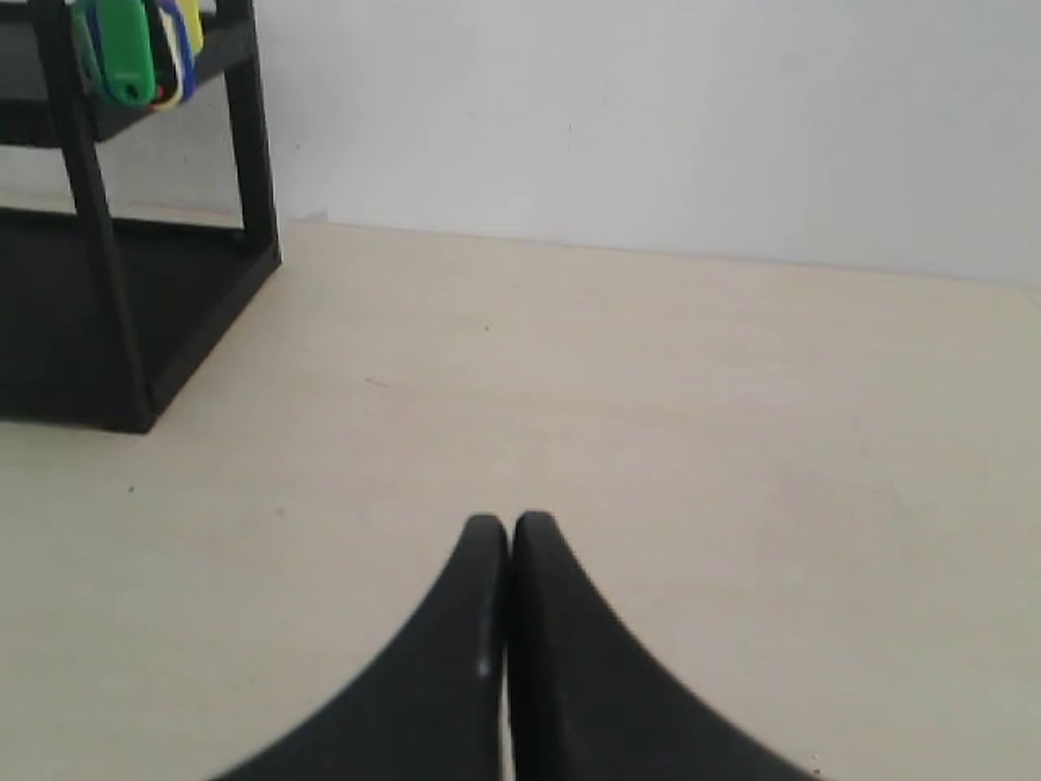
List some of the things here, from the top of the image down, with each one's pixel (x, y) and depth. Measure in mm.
1. green plastic object: [119, 28]; 332 mm
2. green plastic object: [83, 43]; 343 mm
3. black metal rack: [104, 319]; 406 mm

